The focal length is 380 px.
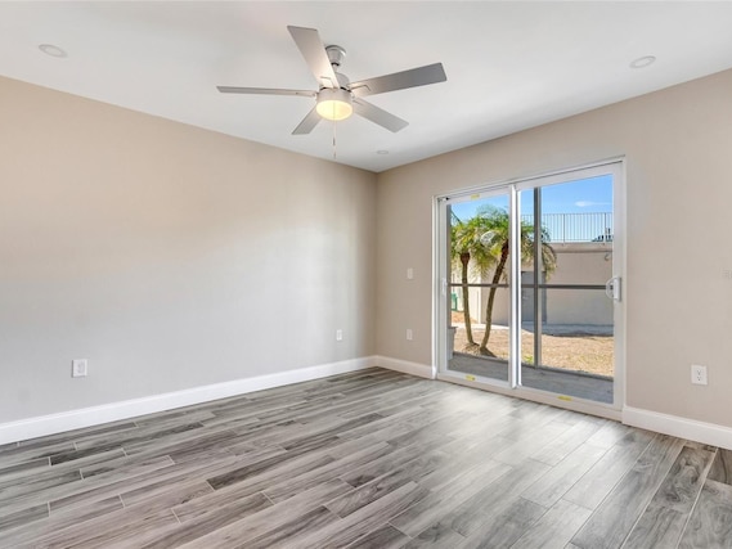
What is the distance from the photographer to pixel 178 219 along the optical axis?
332 cm

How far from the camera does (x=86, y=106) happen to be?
286 centimetres

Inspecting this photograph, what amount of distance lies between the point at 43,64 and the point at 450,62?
265 centimetres

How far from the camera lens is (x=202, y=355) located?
3.44m

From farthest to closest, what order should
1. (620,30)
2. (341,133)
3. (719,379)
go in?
(341,133)
(719,379)
(620,30)

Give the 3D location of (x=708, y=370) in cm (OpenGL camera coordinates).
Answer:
(233, -66, -263)

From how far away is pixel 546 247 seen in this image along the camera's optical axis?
3.59 m

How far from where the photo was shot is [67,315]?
2771 millimetres

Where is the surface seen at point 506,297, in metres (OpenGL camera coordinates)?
(1.40, -0.23, -3.83)

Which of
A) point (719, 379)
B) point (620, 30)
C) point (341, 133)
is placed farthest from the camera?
point (341, 133)

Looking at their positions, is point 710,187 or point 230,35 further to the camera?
point 710,187

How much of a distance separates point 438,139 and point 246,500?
340 cm

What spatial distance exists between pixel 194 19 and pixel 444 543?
9.32ft

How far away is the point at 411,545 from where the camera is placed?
1598 mm

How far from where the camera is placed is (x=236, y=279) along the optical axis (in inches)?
145

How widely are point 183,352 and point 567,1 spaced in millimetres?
3641

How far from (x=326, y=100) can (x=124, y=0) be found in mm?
1097

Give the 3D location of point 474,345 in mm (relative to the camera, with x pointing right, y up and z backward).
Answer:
(1184, -779, -4193)

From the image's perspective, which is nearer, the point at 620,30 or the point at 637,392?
the point at 620,30

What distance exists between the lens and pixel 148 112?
313 centimetres

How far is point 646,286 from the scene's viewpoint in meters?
2.90

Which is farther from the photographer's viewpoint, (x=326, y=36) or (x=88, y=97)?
(x=88, y=97)

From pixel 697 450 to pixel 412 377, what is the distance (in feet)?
8.14
